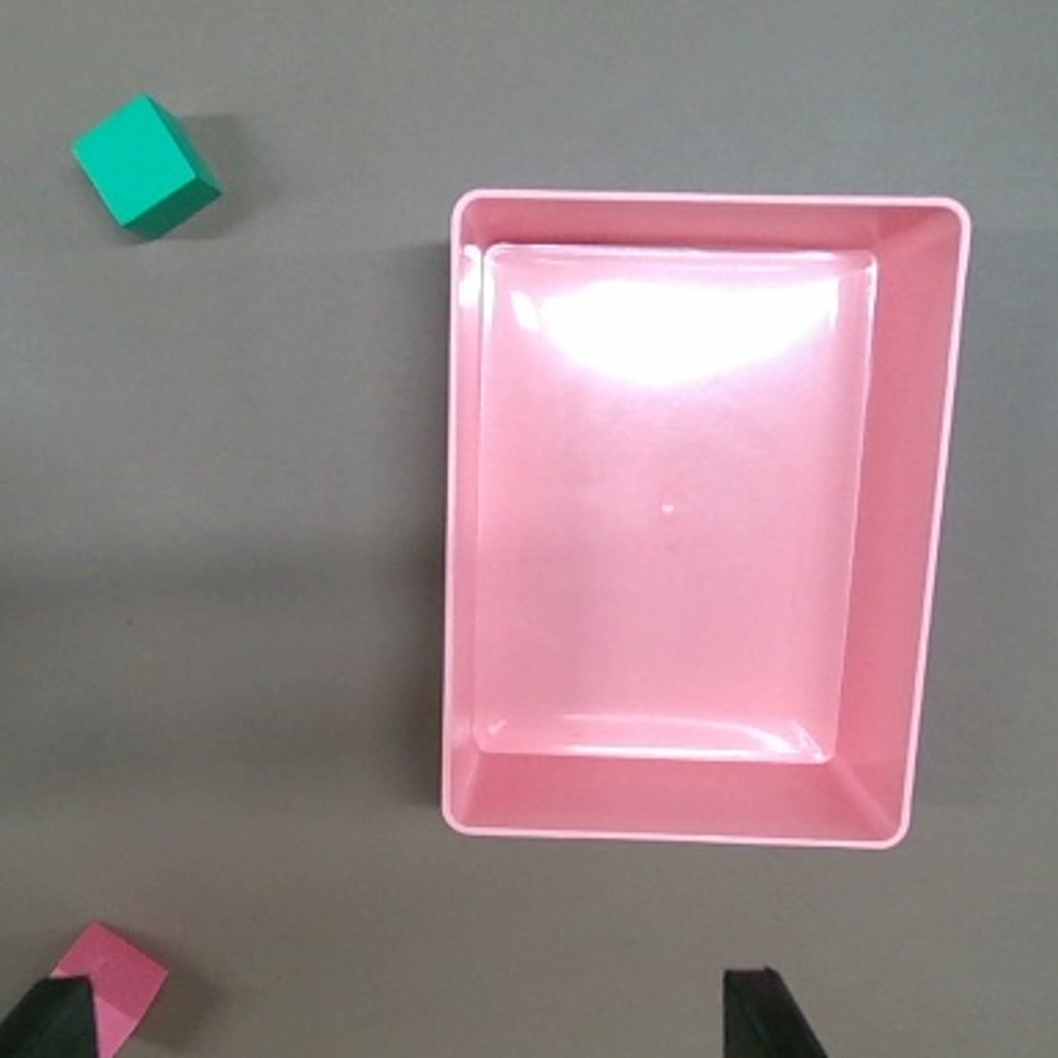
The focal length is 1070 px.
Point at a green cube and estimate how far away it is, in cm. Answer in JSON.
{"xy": [141, 163], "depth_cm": 54.9}
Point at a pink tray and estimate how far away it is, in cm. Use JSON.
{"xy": [704, 383], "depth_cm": 60.6}
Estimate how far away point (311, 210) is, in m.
0.60
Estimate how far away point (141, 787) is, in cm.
67.9
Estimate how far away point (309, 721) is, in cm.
66.4
